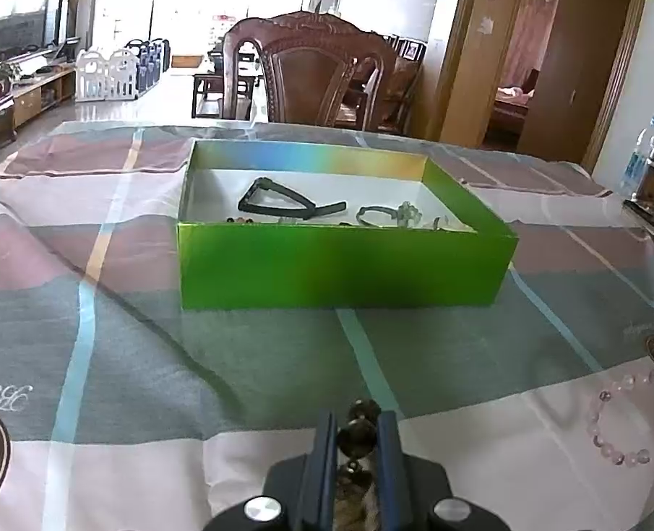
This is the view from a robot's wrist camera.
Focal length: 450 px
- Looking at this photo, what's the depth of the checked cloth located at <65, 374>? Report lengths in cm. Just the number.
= 24.9
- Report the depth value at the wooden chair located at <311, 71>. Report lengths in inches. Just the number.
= 42.4
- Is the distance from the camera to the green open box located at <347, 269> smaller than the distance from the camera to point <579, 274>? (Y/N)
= Y.
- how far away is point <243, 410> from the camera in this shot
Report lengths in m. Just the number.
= 0.252
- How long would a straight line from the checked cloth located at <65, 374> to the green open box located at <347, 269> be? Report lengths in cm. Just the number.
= 21.6
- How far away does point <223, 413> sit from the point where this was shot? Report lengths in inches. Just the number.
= 9.7
